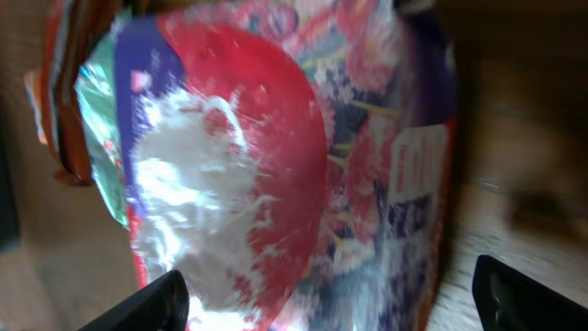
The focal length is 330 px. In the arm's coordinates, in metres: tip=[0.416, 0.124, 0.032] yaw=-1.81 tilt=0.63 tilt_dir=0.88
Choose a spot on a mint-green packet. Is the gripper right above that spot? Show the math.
Mint-green packet: at (95, 81)
Spot straight below the gripper: (320, 293)
Gap right in the image ≈ -0.122 m
Gap up in the image ≈ 0.066 m
Image right, in the arm's axes = (cos(yaw), sin(yaw)) = (cos(-1.81), sin(-1.81)) = (-0.237, -0.972)
Image up, in the arm's axes = (-sin(yaw), cos(yaw)) = (0.972, -0.237)
Move = gap right × image right + gap up × image up = -0.122 × (-0.237, -0.972) + 0.066 × (0.972, -0.237) = (0.093, 0.103) m
Goal = tip + move = (0.416, 0.124) + (0.093, 0.103) = (0.509, 0.227) m
Distance to move = √(0.093² + 0.103²) = 0.139 m
Lined up (within 0.02 m)? 0.139 ≥ 0.02, so no
